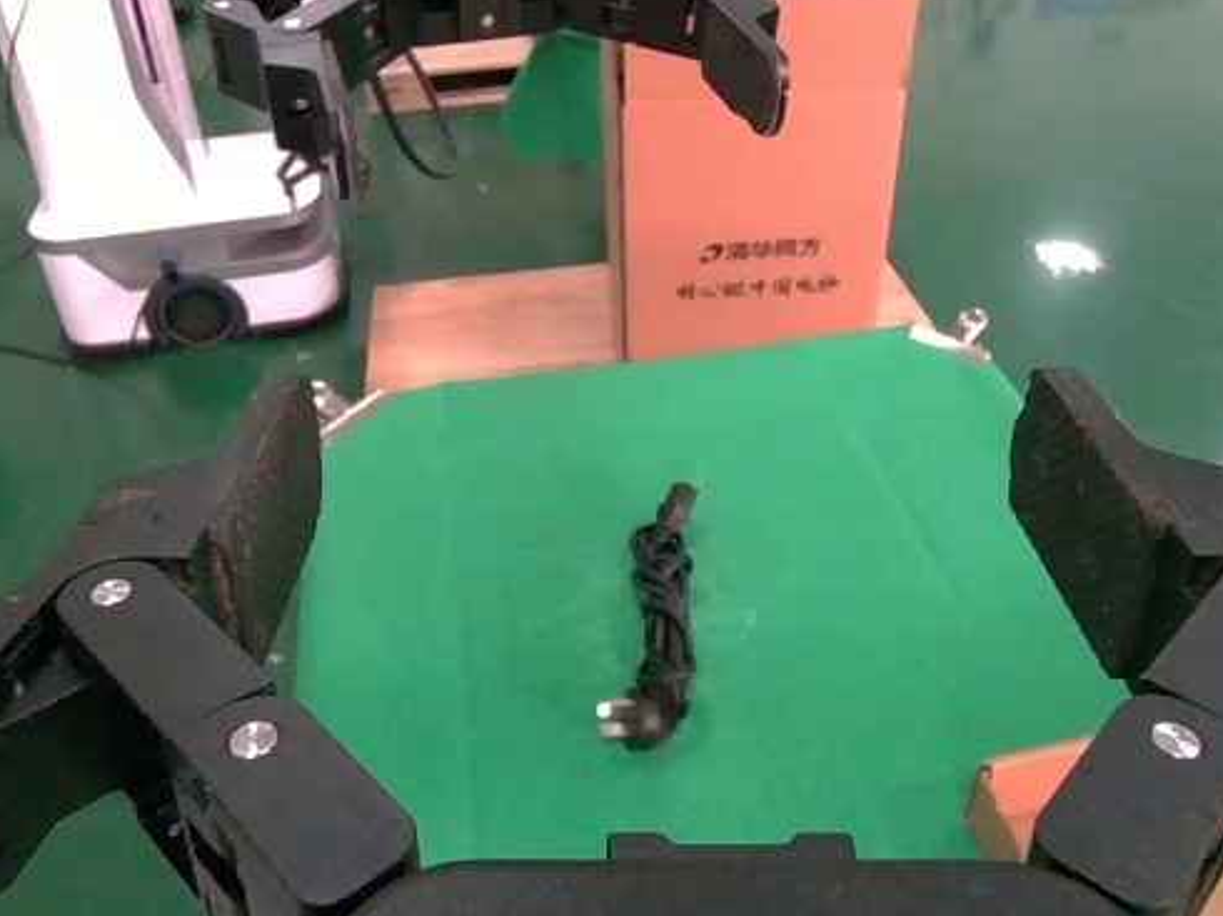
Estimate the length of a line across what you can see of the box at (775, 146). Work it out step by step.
Actual size ≈ 41.2 cm
Opposite edges: (617, 146), (897, 146)
Size in the image = 897 - 617 = 280 px
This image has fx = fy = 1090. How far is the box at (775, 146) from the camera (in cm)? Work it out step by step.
Distance = focal length · actual size / size in the image = 1090 · 41.2 / 280 = 160.4 cm
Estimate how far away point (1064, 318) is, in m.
2.13
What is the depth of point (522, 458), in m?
0.88
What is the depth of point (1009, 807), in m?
0.58
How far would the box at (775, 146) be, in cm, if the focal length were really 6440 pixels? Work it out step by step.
Distance = focal length · actual size / size in the image = 6440 · 41.2 / 280 = 947.6 cm
